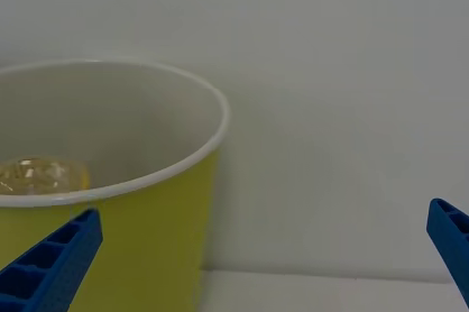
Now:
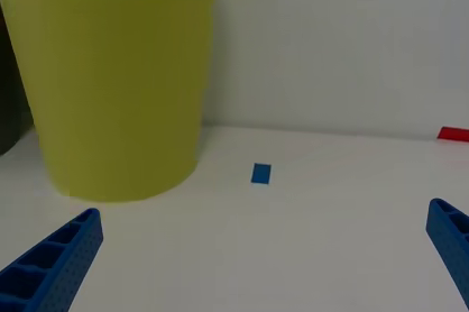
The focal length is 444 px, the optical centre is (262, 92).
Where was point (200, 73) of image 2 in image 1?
[199, 261]
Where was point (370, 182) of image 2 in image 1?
out of view
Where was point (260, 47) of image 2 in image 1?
[267, 186]
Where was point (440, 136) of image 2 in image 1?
hidden
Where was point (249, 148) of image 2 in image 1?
[254, 310]
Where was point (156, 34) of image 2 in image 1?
[144, 259]
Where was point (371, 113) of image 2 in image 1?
[395, 254]
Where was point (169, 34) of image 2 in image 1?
[162, 252]
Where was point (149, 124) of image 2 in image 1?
out of view
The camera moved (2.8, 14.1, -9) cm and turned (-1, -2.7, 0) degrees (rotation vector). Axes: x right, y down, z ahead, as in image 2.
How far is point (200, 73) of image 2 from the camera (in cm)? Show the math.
Same point in image 1: (199, 261)
Lens distortion: small
With the camera's turn undone = (199, 261) rotated by (1, 2.7, 0) degrees = (221, 251)
Disparity in y = 251 - 73 = 178 px
Pixels from centre = 251 - 92 = 159 px
Depth = (focal length * move down - pixels from centre * move ahead) / disparity = (444 * 14.1 - 159 * (-9)) / 178 = (6260.4 - (-1431)) / 178 = 7691.4 / 178 = 43.2 cm
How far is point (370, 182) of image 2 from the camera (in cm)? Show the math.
Same point in image 1: out of view, so can't triangulate
Depth by eye ≈ 47.9 cm
